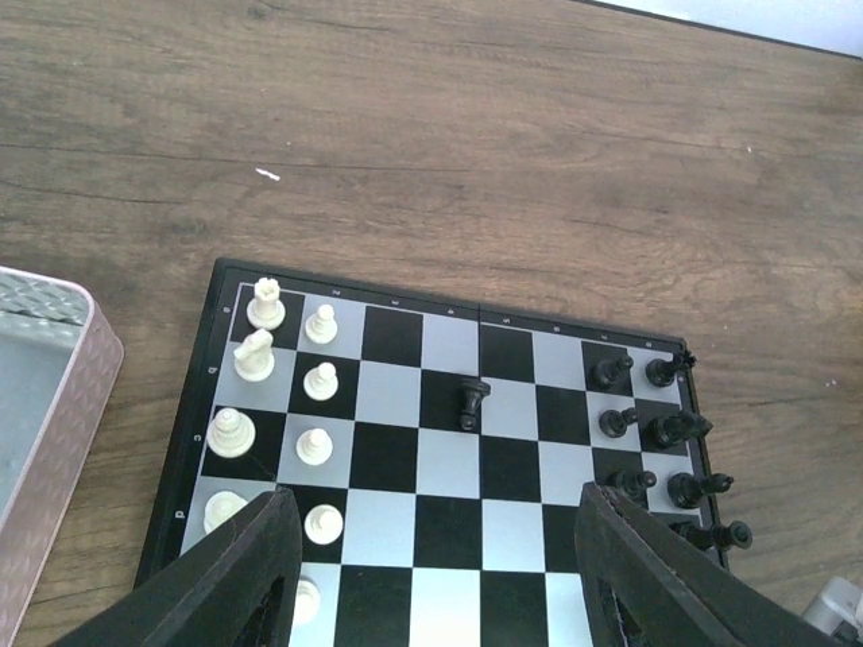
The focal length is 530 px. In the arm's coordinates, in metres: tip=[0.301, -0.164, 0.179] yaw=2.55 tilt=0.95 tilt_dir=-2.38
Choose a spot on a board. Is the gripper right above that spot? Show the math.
Board: at (453, 553)
Going straight down, the gripper lands at: (336, 567)
Error right in the image ≈ 0.052 m
Error up in the image ≈ 0.006 m
Image right, in the arm's axes = (cos(yaw), sin(yaw)) = (cos(2.55), sin(2.55)) = (-0.830, 0.558)
Image up, in the arm's axes = (-sin(yaw), cos(yaw)) = (-0.558, -0.830)
Move = error right * image right + error up * image up = 0.052 * (-0.830, 0.558) + 0.006 * (-0.558, -0.830) = (-0.047, 0.024) m
New position = tip + move = (0.301, -0.164) + (-0.047, 0.024) = (0.254, -0.140) m
Length of the move = sqrt((-0.047)^2 + 0.024^2) = 0.053 m
Lined up (within 0.02 m)? 0.053 >= 0.02, so no
